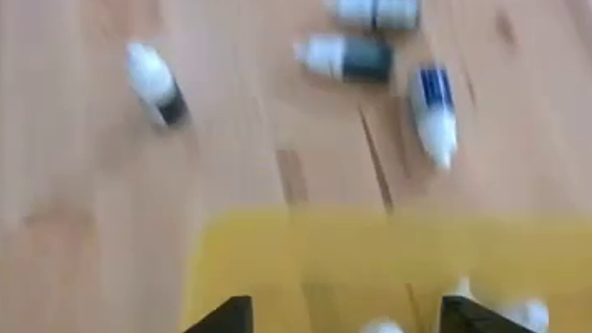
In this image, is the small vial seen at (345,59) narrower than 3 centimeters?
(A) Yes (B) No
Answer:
A
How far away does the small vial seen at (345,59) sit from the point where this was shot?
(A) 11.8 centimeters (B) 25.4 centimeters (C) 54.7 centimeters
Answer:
B
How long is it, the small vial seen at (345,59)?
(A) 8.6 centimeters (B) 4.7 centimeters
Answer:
B
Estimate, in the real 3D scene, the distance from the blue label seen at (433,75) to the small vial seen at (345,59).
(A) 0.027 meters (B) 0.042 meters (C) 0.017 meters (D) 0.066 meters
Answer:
B
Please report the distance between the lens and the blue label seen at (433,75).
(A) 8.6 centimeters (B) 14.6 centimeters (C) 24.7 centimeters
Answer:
C
